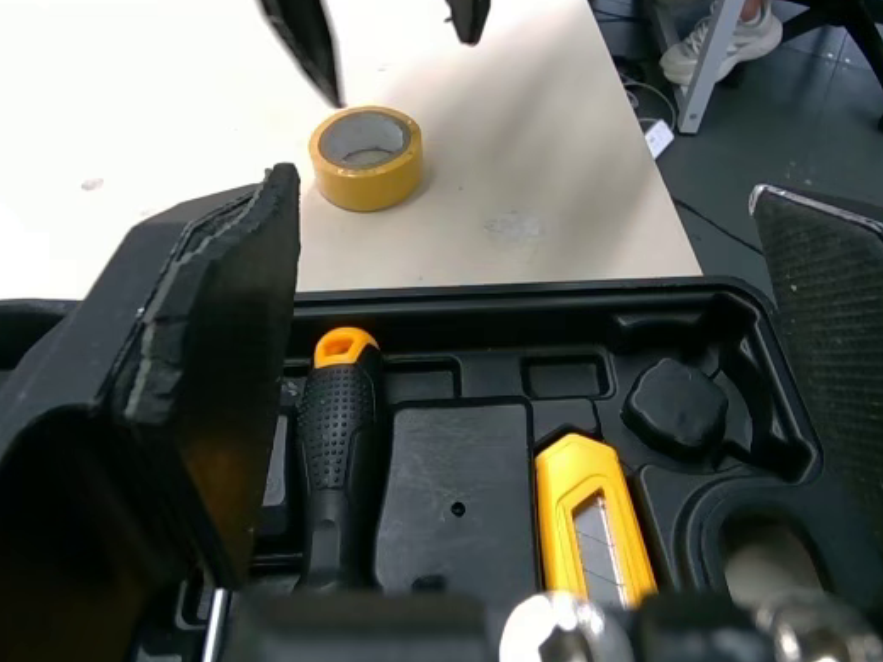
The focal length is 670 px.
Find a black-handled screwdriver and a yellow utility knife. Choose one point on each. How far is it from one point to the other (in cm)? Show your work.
Black-handled screwdriver: pixel (338, 428), depth ≈ 19.7 cm
Yellow utility knife: pixel (596, 508), depth ≈ 19.3 cm
Offset across the image ≈ 7.9 cm
Depth offset = 19.7 − 19.3 = 0.4 cm
Total distance = √(offset across the image² + depth offset²) = √(7.9² + 0.4²) = 7.9 cm
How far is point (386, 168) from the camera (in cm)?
28.6
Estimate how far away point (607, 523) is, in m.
0.189
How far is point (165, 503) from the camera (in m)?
0.060
